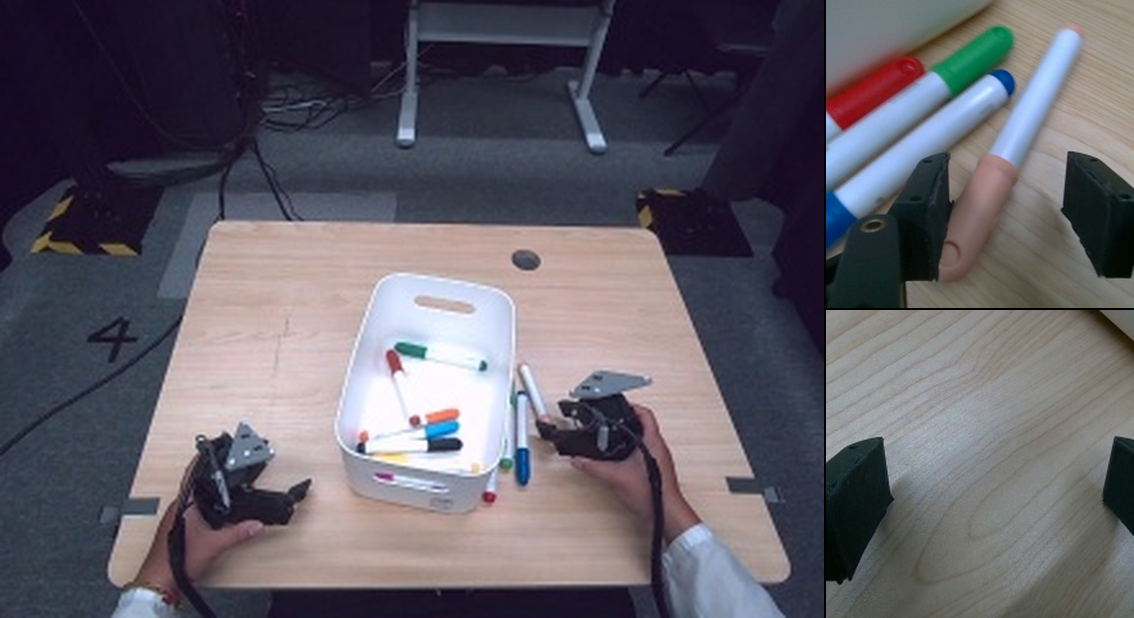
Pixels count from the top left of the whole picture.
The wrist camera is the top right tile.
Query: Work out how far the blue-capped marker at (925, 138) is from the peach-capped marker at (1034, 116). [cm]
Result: 4.7 cm
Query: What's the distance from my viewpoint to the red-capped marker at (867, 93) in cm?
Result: 12.0 cm
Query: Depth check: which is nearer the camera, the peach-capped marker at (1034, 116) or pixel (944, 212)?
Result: pixel (944, 212)
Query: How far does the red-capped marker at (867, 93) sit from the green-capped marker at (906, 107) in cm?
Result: 1.8 cm
